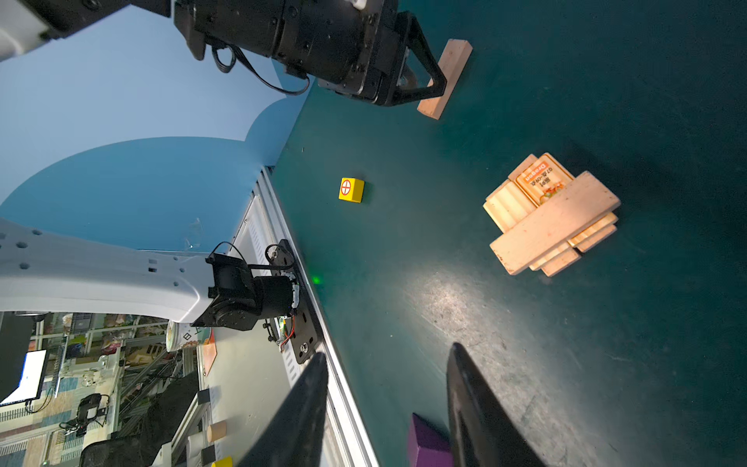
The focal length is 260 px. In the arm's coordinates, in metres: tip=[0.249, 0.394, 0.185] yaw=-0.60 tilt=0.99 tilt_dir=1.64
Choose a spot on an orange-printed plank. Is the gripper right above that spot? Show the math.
Orange-printed plank: at (540, 179)
Spot straight below the gripper: (515, 318)
Gap right in the image ~ 0.037 m
Gap up in the image ~ 0.096 m
Image right, in the arm's axes = (cos(yaw), sin(yaw)) = (cos(-0.60), sin(-0.60)) = (0.825, -0.565)
Image up, in the arm's axes = (-sin(yaw), cos(yaw)) = (0.565, 0.825)
Move = gap right * image right + gap up * image up = 0.037 * (0.825, -0.565) + 0.096 * (0.565, 0.825) = (0.085, 0.058) m
Goal = tip + move = (0.249, 0.394) + (0.085, 0.058) = (0.334, 0.452) m
Distance to move = sqrt(0.085**2 + 0.058**2) = 0.103 m
Lined up (within 0.02 m)? 0.103 >= 0.02, so no
